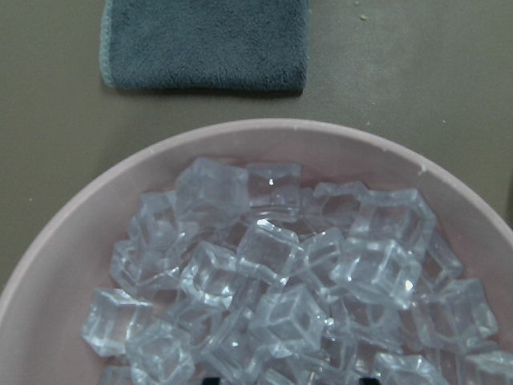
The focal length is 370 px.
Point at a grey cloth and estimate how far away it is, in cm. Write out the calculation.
Position in the image: (230, 44)
Opposite edges: (100, 45), (305, 45)
Span in the image = 305 − 100 = 205 px
Physical span ≈ 12.1 cm
Distance = focal length × physical span ÷ span in the image = 370 × 12.1 ÷ 205 = 21.8 cm
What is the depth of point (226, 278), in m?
0.173
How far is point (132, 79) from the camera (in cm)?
22.0
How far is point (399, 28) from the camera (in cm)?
23.6
